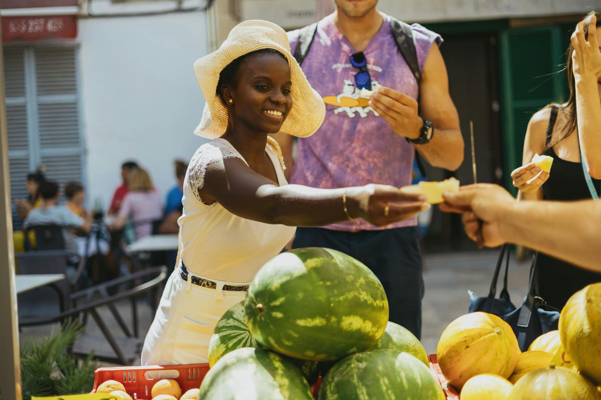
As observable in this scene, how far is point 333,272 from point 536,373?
0.47 meters

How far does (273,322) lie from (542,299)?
1242 millimetres

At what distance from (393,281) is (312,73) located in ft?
3.03

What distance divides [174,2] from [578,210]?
9.18m

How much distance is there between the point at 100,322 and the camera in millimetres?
3689

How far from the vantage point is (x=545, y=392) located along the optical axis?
1.16m

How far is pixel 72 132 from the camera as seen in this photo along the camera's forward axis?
376 inches

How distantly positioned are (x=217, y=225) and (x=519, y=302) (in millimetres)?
5371

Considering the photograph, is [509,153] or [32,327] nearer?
[32,327]

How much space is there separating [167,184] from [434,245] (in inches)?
184

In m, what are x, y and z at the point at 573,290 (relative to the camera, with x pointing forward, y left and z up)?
(2.34, -1.08, -0.36)

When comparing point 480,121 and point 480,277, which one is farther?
point 480,121

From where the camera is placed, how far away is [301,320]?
1.22 m

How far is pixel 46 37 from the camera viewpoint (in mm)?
9266

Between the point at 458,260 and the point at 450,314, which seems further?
the point at 458,260

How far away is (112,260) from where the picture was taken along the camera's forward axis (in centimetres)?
794

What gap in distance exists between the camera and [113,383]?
62.7 inches

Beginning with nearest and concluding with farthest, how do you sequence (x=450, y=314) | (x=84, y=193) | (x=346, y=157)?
(x=346, y=157) < (x=450, y=314) < (x=84, y=193)

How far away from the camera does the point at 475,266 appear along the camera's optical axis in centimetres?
877

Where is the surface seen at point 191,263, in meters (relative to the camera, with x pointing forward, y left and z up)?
(1.80, 0.33, -0.19)

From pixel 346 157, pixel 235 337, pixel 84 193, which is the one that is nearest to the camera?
pixel 235 337

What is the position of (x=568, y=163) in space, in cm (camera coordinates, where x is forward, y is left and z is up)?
(231, -104, 14)

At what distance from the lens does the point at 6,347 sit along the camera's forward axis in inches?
50.2
